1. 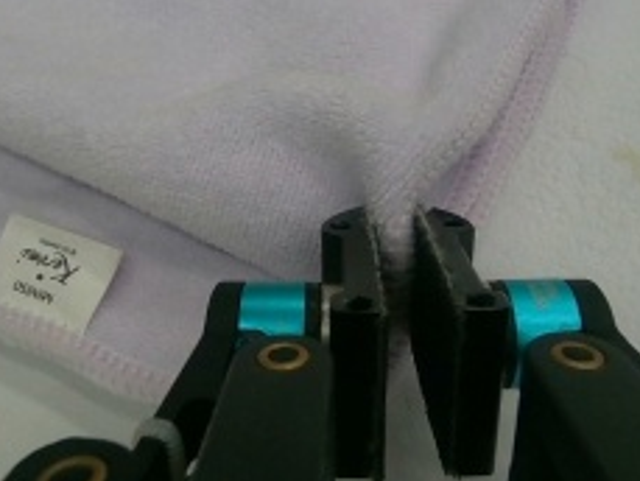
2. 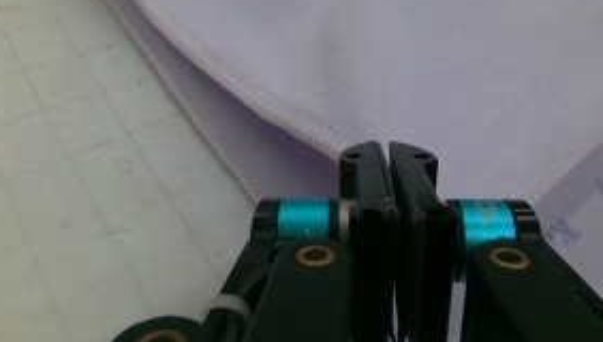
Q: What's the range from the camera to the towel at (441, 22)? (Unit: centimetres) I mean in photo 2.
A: 21.4 cm
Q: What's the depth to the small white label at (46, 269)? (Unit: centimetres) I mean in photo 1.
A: 13.3 cm
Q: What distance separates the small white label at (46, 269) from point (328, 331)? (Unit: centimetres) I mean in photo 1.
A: 8.1 cm
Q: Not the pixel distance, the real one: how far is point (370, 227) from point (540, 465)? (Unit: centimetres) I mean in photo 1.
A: 4.4 cm
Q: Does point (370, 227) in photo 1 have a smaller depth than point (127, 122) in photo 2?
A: yes
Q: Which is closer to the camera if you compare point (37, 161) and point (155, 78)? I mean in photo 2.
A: point (37, 161)
